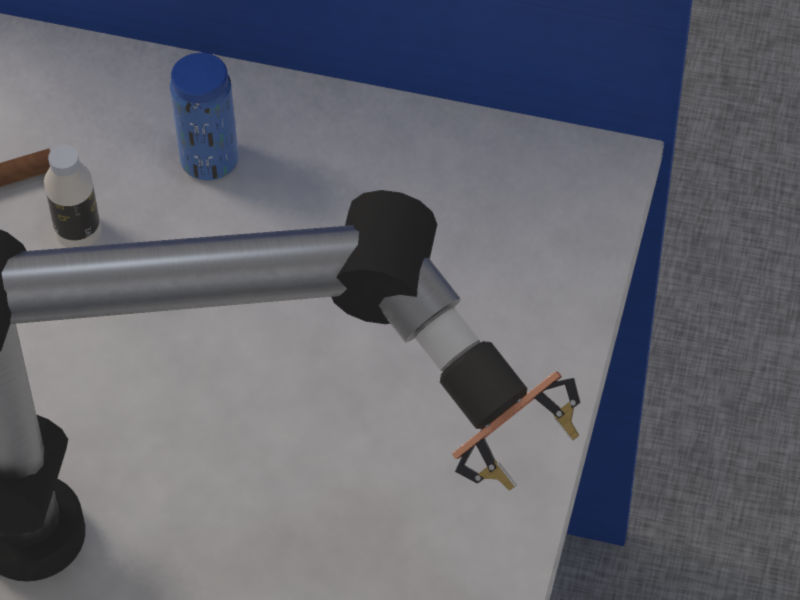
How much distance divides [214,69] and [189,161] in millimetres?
122

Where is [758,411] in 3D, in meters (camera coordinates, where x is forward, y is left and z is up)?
(3.531, -0.505, -0.157)

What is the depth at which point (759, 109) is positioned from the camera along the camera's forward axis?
151.37 inches

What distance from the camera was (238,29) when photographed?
272.2 cm

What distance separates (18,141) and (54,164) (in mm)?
191

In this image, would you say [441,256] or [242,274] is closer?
[242,274]

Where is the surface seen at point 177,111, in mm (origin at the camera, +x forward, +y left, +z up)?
(2584, 229, 194)

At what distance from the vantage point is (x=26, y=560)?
2367 millimetres

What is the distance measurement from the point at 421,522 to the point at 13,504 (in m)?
0.400

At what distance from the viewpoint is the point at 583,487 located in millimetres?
3312

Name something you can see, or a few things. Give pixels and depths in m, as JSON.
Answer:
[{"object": "bottle", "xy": [71, 199], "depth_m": 2.550}]

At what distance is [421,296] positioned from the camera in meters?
2.131

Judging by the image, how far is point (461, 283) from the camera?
8.487 feet

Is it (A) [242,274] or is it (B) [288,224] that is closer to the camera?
(A) [242,274]

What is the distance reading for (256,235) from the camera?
6.987 feet

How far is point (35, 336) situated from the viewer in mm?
2556

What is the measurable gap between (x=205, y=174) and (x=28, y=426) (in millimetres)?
503

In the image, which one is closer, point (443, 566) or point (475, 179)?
point (443, 566)
